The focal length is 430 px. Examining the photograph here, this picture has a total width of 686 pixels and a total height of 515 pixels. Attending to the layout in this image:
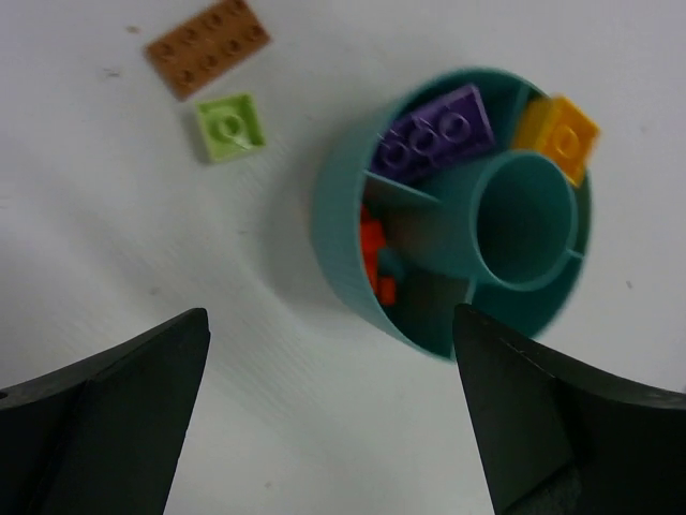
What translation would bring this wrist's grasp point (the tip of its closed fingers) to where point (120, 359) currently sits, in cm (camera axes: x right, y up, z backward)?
(-4.6, -0.3, 5.3)

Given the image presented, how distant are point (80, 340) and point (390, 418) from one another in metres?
0.21

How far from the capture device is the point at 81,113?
0.22 metres

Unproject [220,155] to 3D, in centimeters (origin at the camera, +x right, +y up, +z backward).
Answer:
(-6.9, 5.8, -23.3)

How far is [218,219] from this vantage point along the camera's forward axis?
25.4 cm

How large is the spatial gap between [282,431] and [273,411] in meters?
0.02

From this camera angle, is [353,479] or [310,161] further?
[353,479]

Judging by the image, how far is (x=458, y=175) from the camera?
20.0 centimetres

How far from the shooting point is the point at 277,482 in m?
0.28

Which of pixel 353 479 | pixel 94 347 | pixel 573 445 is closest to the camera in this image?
pixel 573 445

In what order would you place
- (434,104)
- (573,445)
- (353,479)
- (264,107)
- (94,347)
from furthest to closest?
1. (353,479)
2. (264,107)
3. (94,347)
4. (434,104)
5. (573,445)

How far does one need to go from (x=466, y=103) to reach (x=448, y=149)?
0.02 m

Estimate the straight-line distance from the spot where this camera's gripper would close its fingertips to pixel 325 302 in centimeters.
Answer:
13.7

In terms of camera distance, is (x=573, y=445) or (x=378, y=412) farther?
(x=378, y=412)

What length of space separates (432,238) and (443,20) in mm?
187

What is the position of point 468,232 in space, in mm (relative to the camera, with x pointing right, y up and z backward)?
(54, 12, -184)

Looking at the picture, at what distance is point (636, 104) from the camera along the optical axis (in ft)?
1.27

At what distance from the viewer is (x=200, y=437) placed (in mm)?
261

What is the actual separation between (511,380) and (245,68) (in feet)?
0.77

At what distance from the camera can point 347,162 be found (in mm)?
205

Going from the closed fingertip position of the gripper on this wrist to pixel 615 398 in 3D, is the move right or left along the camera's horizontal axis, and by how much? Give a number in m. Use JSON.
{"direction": "right", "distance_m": 0.049}

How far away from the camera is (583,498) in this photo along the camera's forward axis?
0.07 metres

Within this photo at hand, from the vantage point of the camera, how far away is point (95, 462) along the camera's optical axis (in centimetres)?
8.2

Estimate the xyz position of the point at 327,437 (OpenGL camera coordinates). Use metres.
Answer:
(-0.012, -0.123, -0.294)

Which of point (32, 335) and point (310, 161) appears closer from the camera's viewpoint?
point (32, 335)

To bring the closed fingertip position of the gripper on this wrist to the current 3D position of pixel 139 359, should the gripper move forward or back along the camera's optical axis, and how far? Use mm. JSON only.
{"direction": "back", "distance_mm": 50}

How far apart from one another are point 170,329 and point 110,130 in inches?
6.40
